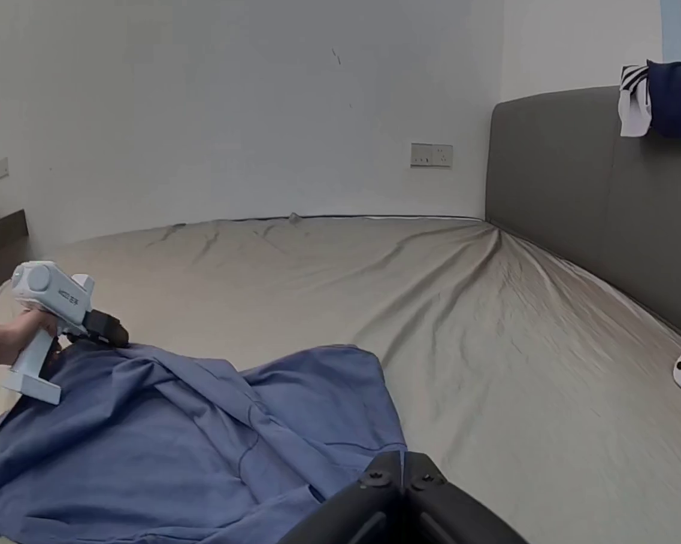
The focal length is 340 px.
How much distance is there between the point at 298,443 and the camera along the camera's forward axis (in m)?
0.276

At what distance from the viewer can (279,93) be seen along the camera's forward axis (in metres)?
1.218

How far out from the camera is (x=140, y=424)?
336mm

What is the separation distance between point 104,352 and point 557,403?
0.640m

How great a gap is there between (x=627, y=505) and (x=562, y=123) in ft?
3.094

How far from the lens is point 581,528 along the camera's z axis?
0.584ft

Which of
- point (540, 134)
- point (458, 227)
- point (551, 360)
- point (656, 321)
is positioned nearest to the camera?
point (551, 360)

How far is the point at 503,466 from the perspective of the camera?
0.860 feet

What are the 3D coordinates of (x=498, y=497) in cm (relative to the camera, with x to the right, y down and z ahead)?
(13.3, 19.9, 23.1)

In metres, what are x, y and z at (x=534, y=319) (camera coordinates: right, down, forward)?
(0.338, 0.079, 0.523)

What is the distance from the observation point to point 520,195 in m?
1.042

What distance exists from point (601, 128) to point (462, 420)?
2.504ft

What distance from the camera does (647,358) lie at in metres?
0.376

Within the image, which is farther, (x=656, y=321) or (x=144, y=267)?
(x=144, y=267)

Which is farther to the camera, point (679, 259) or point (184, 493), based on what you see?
point (679, 259)

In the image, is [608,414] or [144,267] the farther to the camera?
[144,267]

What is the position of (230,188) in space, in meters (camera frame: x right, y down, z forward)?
(-0.453, -0.345, 1.340)

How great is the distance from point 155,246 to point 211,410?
3.079 ft

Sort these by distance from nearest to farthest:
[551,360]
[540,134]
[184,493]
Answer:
[184,493] → [551,360] → [540,134]

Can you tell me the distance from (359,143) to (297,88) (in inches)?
13.07

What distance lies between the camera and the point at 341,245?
96.1 cm

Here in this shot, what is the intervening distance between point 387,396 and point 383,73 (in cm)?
125.5

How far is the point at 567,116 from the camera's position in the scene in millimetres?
738
